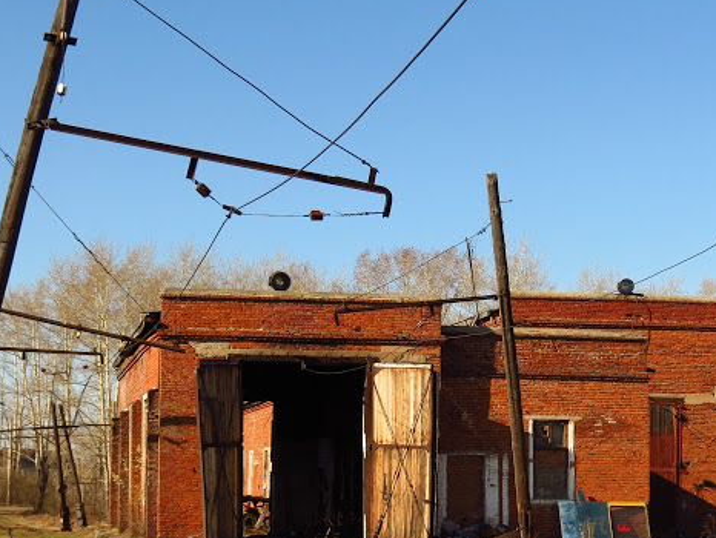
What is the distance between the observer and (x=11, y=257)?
11.4 m

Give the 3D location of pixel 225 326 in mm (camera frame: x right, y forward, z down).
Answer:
(-2970, 26501, 1298)

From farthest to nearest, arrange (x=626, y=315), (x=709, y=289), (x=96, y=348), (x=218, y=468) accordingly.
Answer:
(x=709, y=289) > (x=96, y=348) > (x=626, y=315) > (x=218, y=468)

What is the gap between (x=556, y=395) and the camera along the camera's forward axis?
27797mm

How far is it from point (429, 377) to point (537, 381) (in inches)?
120

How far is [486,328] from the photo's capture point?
2789 cm

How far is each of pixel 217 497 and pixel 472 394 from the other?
21.5 ft

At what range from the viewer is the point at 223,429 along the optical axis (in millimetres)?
25680

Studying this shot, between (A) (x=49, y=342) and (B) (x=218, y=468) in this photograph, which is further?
(A) (x=49, y=342)

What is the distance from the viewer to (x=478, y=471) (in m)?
27.5

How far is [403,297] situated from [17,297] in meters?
42.3

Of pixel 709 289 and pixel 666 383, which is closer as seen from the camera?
pixel 666 383

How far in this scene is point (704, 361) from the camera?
29.8 metres

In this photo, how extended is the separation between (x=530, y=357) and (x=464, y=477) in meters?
3.24

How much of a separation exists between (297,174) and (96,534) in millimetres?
24113

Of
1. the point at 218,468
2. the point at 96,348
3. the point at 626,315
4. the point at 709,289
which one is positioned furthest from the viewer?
the point at 709,289

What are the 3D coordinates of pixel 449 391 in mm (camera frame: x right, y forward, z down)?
(2174, 27803, 2907)

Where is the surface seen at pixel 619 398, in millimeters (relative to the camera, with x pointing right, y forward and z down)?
(6302, 27952, 3126)

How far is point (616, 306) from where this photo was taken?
98.9ft

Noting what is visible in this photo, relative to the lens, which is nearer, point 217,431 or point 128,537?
point 217,431

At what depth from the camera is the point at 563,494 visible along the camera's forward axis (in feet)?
90.1

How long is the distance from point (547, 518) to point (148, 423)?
378 inches

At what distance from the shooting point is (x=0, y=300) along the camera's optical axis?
38.2 ft
